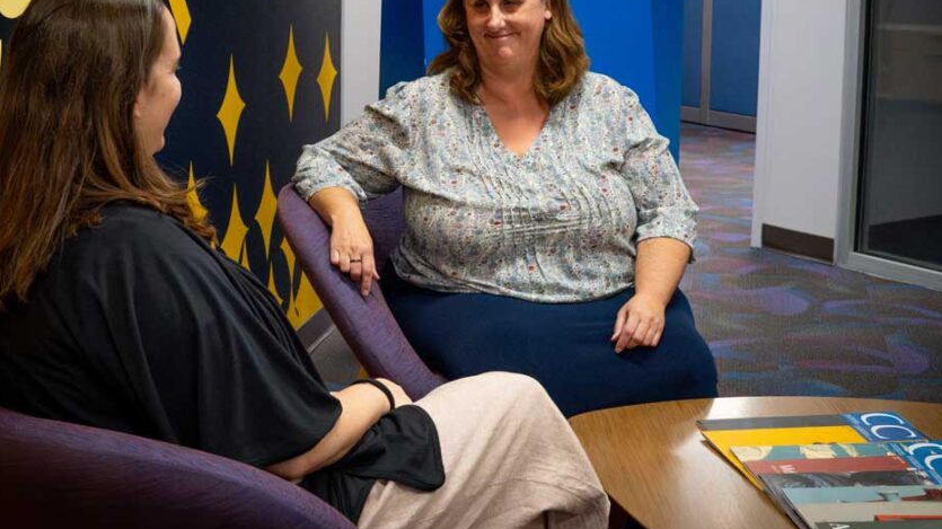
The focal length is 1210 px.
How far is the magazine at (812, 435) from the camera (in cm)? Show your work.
Endpoints: (712, 448), (926, 439)
Physical size ≈ 35.8 cm
Size in the image = √((926 − 712)² + (448 − 439)²) = 214 px
Depth = focal length × physical size ÷ size in the image = 1210 × 35.8 ÷ 214 = 202.4 cm
